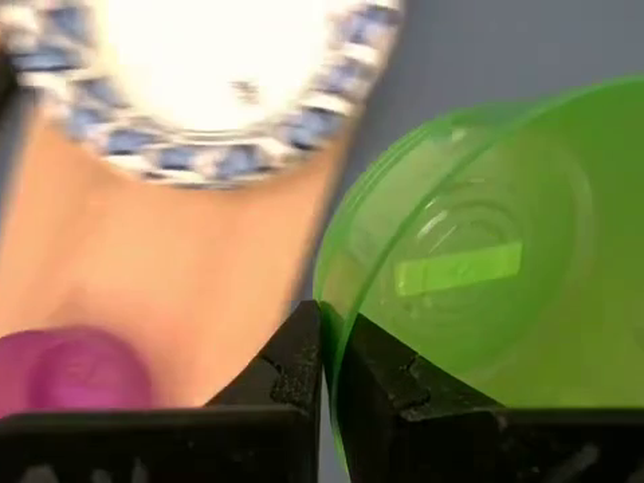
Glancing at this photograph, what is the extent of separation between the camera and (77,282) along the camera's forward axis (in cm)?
26.3

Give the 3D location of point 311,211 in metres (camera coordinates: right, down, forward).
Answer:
(-0.007, -0.018, 0.261)

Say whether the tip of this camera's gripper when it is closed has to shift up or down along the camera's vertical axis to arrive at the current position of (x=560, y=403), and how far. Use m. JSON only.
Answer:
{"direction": "down", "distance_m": 0.029}

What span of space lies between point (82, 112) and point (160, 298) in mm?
119

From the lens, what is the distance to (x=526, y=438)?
0.036 metres

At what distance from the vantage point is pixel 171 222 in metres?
0.260

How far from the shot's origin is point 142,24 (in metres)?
0.252

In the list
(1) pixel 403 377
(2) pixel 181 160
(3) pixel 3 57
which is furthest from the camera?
(3) pixel 3 57

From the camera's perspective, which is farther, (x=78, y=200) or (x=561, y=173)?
(x=78, y=200)

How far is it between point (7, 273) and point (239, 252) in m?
0.153

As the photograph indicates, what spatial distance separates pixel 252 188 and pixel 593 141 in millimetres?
179

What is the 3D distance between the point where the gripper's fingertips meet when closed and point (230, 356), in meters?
0.174

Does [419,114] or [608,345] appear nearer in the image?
[608,345]

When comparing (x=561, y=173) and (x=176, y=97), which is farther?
(x=176, y=97)

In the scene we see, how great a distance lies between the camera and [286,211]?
26.1 centimetres

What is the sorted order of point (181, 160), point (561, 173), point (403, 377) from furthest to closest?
point (181, 160)
point (561, 173)
point (403, 377)

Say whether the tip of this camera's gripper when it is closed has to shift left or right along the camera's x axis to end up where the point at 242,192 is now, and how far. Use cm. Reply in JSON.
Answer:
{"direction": "left", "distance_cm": 4.9}

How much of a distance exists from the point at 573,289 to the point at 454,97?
19.1cm

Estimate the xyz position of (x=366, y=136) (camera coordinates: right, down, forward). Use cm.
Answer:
(3.0, -7.2, 30.1)

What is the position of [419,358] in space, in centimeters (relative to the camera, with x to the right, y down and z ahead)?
(1.6, 2.0, 7.5)

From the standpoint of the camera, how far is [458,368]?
14.8cm

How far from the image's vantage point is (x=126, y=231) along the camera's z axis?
10.26 inches

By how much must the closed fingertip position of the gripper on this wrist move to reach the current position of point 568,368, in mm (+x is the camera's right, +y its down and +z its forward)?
(77, 20, 33)

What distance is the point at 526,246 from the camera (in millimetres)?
141

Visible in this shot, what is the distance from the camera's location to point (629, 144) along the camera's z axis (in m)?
0.121

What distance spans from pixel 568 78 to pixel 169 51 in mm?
257

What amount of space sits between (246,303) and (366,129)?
5.63 inches
